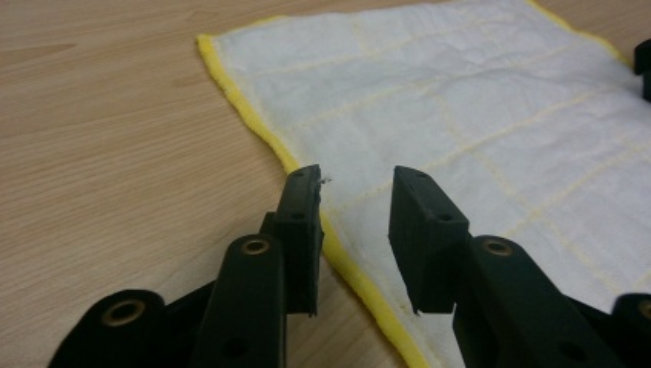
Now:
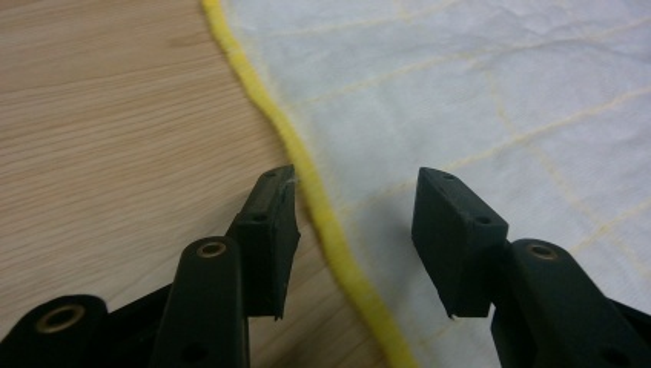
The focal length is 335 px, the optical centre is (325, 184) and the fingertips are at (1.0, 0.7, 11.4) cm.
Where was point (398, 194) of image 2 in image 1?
[374, 197]
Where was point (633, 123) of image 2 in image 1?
[552, 131]
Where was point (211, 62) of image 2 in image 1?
[211, 97]
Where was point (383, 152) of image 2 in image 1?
[360, 164]
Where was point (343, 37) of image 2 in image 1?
[320, 73]
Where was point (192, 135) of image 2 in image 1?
[202, 158]
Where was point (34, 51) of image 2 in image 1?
[57, 95]
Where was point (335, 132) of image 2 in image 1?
[321, 150]
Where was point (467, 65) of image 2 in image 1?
[421, 91]
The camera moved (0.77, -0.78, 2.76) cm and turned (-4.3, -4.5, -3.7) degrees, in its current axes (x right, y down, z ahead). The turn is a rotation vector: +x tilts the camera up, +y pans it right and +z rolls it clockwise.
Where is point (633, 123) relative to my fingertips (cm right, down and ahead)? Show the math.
Match in image 1: (552, 131)
Lens distortion: small
Corrected for the turn = (552, 131) rotated by (4.3, 4.5, 3.7) degrees = (600, 118)
Shift in x = 600 - 633 = -33 px
Pixels from centre = 600 - 325 = 275 px
Depth = (focal length * move right - pixels from centre * move ahead) / shift = (335 * 0.77 - 275 * 2.76) / (-33) = (257.95 - 759) / (-33) = -501.05 / (-33) = 15.2 cm
Right of the camera = (x - centre x) * depth / focal length = (633 - 325) * 15.2 / 335 = 14.0 cm
Down from the camera = (y - centre y) * depth / focal length = (123 - 184) * 15.2 / 335 = -2.8 cm
Offset = (right, down, depth) - fingertips = (14.0, -2.8, 15.2) - (1.0, 0.7, 11.4) = (13.0, -3.5, 3.8) cm
Between the fingers? no
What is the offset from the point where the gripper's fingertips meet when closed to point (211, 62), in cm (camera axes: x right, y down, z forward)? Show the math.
Match in image 1: (211, 97)
Lens distortion: small
Corrected for the turn = (211, 97) rotated by (4.3, 4.5, 3.7) degrees = (244, 66)
Shift in x = 244 - 211 = 33 px
Pixels from centre = 244 - 325 = -81 px
Depth = (focal length * move right - pixels from centre * move ahead) / shift = (335 * 0.77 - (-81) * 2.76) / 33 = (257.95 - (-223.56)) / 33 = 481.51 / 33 = 14.6 cm
Right of the camera = (x - centre x) * depth / focal length = (211 - 325) * 14.6 / 335 = -5.0 cm
Down from the camera = (y - centre y) * depth / focal length = (62 - 184) * 14.6 / 335 = -5.3 cm
Offset = (right, down, depth) - fingertips = (-5.0, -5.3, 14.6) - (1.0, 0.7, 11.4) = (-6.0, -6.0, 3.2) cm
Between the fingers? no
